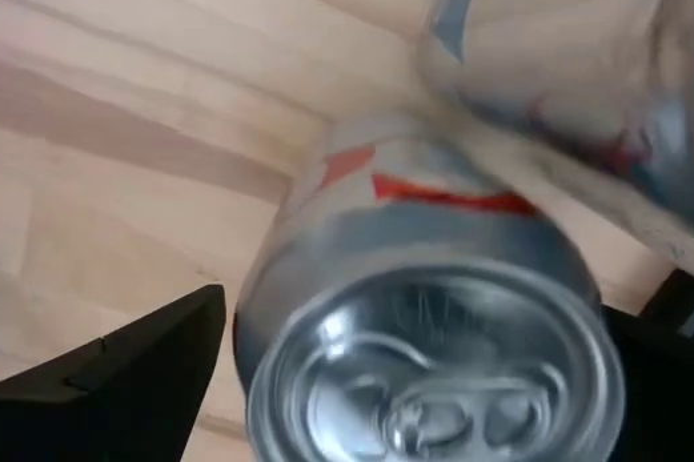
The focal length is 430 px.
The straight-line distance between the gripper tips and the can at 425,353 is 41 mm.
